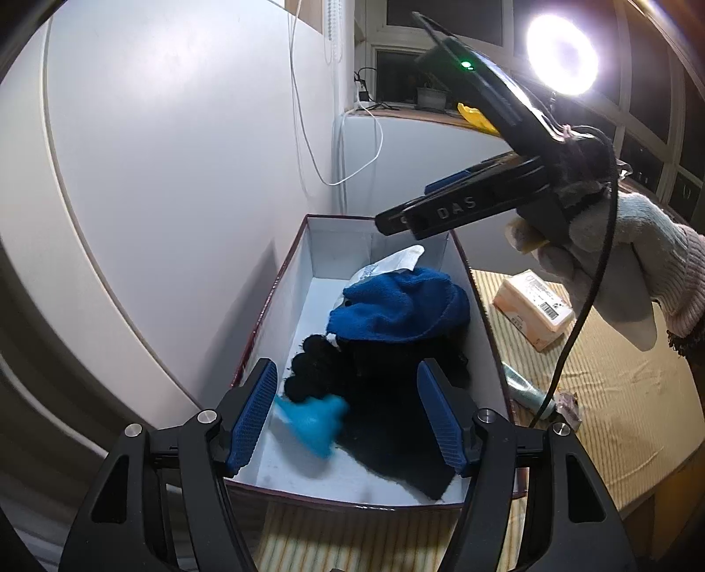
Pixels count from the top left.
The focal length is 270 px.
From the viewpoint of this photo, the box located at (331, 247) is 14.1 in away.
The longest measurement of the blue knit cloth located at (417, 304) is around 5.2 in.
